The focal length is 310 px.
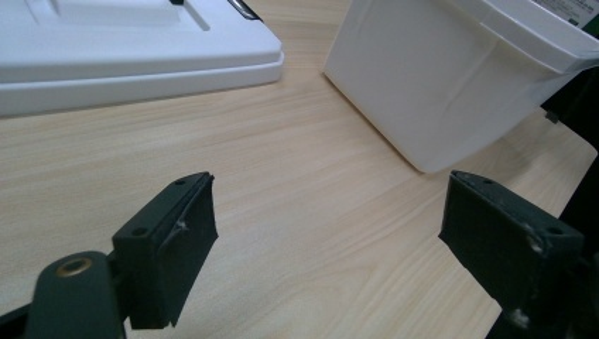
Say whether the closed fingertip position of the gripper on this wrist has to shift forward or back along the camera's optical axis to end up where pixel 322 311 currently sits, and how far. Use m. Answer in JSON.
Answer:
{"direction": "forward", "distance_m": 0.075}

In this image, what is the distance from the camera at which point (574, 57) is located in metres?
0.20

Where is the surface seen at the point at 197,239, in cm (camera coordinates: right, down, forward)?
(-2.9, 1.9, 8.5)

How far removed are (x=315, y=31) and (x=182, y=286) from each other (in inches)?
17.33

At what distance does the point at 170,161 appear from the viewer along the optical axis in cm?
22.4

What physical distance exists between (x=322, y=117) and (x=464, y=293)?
0.653ft

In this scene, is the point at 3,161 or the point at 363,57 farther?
the point at 363,57

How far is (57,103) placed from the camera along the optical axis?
217 millimetres

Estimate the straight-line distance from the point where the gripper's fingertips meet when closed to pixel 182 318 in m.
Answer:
0.11

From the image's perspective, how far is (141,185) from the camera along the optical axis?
0.20 m

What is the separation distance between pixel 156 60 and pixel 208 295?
0.18m

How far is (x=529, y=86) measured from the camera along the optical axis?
22.3 cm

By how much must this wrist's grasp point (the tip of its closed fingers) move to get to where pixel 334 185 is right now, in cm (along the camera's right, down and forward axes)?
(2.0, 0.6, 14.8)

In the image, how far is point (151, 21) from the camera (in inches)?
10.92

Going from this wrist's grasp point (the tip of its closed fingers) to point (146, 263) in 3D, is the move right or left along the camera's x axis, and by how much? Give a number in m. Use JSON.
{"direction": "left", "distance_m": 0.042}

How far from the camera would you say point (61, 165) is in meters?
0.20

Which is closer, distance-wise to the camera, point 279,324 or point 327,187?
point 279,324

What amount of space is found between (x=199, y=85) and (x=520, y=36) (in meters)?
0.25

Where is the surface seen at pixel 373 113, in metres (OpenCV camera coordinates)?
(0.078, -0.059, 0.324)

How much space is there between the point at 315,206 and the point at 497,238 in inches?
6.63

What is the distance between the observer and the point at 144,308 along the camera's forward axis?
67mm

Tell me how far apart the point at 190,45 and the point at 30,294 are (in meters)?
0.20

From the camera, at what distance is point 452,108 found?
0.854ft

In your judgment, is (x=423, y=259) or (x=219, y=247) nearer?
(x=219, y=247)

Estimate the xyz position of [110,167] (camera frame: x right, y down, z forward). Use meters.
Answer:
(-0.128, -0.002, 0.206)

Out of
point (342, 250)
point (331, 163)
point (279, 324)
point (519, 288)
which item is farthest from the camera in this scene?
point (331, 163)

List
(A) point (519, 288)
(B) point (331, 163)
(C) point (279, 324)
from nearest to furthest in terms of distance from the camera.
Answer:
1. (A) point (519, 288)
2. (C) point (279, 324)
3. (B) point (331, 163)
